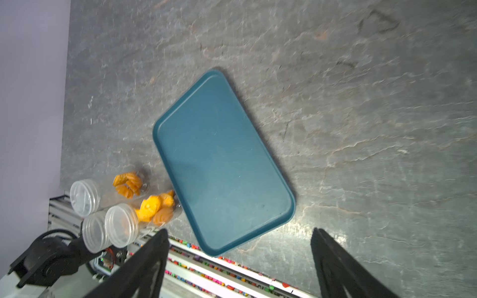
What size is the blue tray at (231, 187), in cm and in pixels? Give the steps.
True span ≈ 31.5 cm
Edges: (184, 93), (254, 237)
Apparent span = √((254 − 184)² + (237 − 93)²) = 160 px
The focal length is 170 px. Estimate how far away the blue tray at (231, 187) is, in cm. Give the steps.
Distance = focal length × true span ÷ apparent span = 170 × 31.5 ÷ 160 = 33.5 cm
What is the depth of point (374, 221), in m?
0.248
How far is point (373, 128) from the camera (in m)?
0.250
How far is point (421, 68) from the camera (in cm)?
23.0
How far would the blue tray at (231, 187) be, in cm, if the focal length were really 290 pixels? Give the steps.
Distance = focal length × true span ÷ apparent span = 290 × 31.5 ÷ 160 = 57.1 cm
